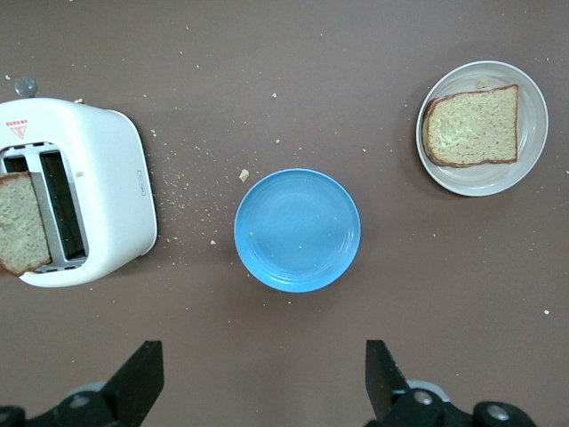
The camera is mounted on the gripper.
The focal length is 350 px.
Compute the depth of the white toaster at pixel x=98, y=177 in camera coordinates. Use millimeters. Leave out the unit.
401
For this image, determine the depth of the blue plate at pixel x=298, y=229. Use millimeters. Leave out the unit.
557
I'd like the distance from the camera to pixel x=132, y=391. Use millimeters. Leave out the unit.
120
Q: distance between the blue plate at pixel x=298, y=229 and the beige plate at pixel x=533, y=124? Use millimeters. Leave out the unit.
391
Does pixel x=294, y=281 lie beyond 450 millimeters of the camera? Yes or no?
yes
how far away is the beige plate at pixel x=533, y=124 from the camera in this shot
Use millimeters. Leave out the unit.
515
